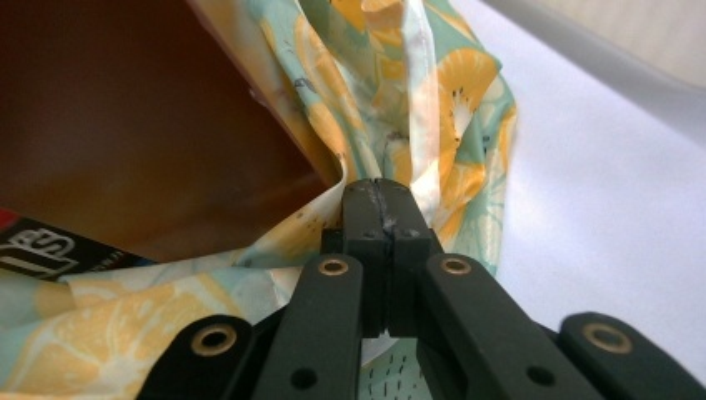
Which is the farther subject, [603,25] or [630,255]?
[603,25]

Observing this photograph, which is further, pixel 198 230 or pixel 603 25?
pixel 603 25

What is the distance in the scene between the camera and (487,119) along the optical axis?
122mm

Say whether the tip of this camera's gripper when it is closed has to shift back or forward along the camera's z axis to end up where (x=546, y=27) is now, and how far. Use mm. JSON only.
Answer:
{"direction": "forward", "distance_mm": 34}

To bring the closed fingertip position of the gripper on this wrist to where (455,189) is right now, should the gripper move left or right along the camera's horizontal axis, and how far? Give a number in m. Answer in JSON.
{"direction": "right", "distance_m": 0.021}

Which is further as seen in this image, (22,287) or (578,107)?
(578,107)

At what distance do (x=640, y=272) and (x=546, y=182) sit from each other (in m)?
0.035

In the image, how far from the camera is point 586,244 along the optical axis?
105 mm

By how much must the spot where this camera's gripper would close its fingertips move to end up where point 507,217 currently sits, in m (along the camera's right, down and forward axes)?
(0.041, -0.001, 0.003)

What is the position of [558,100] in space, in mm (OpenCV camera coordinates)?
(75, -36, 130)

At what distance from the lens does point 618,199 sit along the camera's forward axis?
0.109m

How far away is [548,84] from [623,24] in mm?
28

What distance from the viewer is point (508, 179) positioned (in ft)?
0.399

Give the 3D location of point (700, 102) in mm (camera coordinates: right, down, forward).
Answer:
(112, -31, 116)

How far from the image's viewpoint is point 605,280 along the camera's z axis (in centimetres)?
9.9

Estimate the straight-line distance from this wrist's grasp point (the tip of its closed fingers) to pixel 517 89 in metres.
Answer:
0.077

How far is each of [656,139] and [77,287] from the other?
0.586 ft

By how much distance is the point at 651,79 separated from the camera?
0.407ft

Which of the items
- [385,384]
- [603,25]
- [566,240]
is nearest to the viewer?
[385,384]

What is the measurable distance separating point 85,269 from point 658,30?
18.7cm

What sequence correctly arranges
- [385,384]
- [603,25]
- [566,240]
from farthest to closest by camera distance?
1. [603,25]
2. [566,240]
3. [385,384]

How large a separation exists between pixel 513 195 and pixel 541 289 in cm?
3.1

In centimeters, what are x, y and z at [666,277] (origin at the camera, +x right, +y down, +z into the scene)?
(8.4, 2.1, 9.6)

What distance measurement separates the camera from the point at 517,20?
0.153 meters

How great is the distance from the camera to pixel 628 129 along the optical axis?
4.66 inches

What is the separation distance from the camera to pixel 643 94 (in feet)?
0.402

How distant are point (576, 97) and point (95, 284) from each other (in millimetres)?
165
